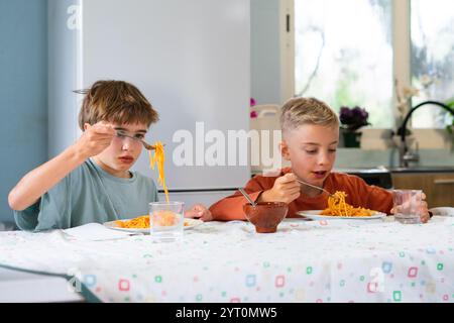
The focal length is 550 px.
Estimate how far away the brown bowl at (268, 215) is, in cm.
131.6
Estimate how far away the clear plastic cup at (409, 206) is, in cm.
154.1
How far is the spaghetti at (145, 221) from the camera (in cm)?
139.0
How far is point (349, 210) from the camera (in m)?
1.643
